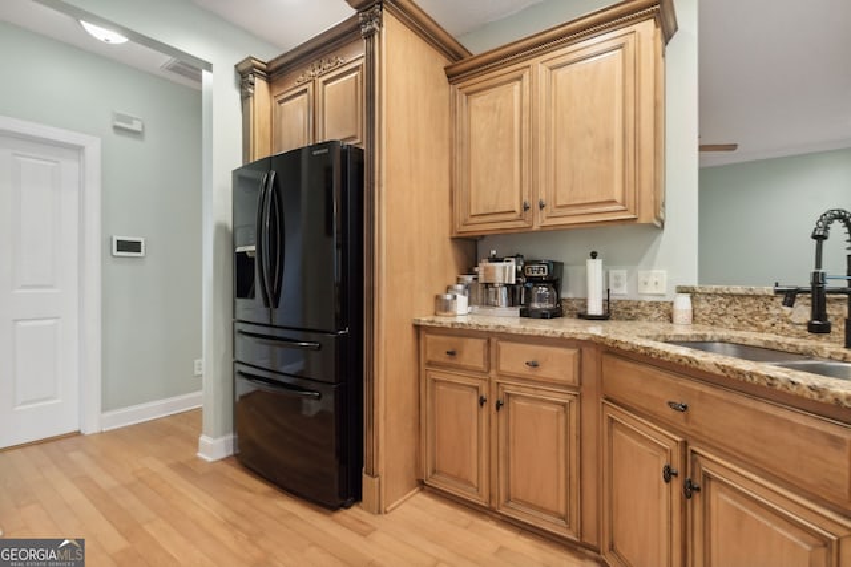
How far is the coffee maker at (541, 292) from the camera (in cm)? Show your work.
Endpoints: (540, 259), (540, 318)
Actual size ≈ 30.4 cm
Size in pixels = 318 − 259 = 59 px
Focal length ≈ 390 px
Distance from the camera = focal length × actual size ÷ size in pixels = 390 × 30.4 ÷ 59 = 200.9 cm
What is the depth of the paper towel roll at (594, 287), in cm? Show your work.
Endpoints: (595, 251), (594, 316)
Actual size ≈ 32.6 cm
Size in pixels = √((595 − 594)² + (316 − 251)²) = 65 px
Distance from the camera = focal length × actual size ÷ size in pixels = 390 × 32.6 ÷ 65 = 195.6 cm
